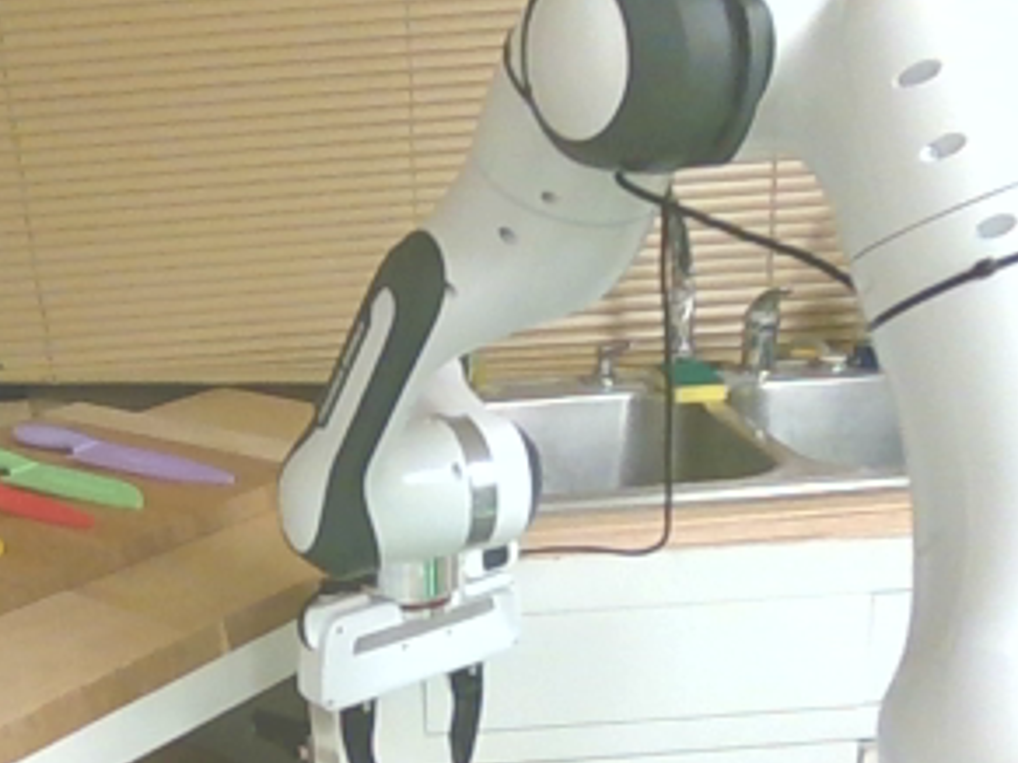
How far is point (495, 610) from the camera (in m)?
1.110
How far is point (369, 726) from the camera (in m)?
1.074
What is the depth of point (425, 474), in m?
0.907
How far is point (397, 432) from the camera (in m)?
0.849
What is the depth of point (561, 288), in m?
0.770
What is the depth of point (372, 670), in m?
1.052
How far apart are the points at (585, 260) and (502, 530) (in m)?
0.232
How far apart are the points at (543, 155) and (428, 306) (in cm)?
10.9
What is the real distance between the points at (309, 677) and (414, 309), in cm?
34.3
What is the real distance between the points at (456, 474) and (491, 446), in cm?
3.5
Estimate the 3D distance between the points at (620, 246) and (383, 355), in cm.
14.8
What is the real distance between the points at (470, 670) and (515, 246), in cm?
44.6
